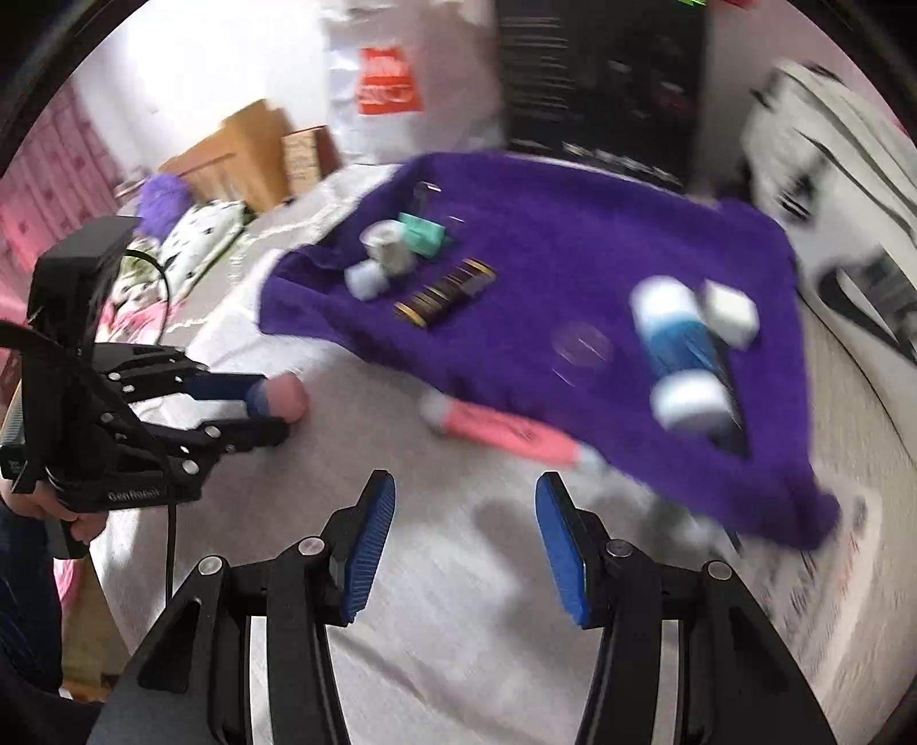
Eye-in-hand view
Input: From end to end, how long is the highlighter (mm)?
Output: 83 mm
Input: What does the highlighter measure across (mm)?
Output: 16 mm
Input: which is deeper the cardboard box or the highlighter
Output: the cardboard box
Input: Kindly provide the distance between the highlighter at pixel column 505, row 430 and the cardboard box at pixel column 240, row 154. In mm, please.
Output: 958 mm
